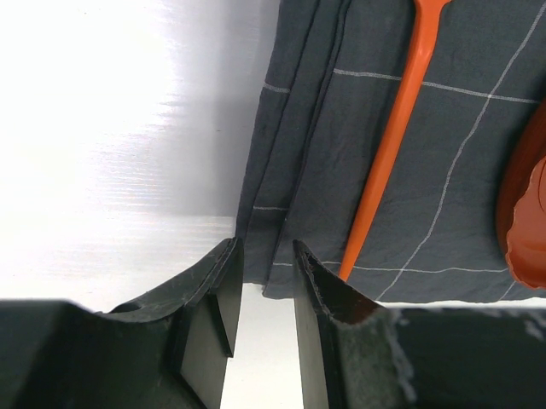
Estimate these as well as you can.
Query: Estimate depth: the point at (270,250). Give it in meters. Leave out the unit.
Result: 0.170
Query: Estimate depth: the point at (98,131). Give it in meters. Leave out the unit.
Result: 0.129
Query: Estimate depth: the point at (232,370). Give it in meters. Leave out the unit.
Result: 0.246
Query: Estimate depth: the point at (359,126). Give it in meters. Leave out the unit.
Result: 0.132
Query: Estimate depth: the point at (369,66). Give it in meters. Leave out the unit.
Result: 0.118
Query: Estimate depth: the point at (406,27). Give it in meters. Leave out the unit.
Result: 0.114
